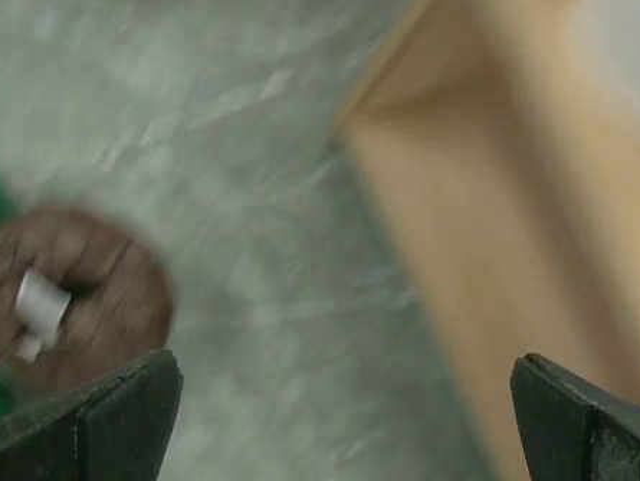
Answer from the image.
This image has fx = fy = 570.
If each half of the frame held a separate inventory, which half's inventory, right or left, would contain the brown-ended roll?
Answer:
Left.
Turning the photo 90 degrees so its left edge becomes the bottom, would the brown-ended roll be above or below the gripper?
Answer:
Below.
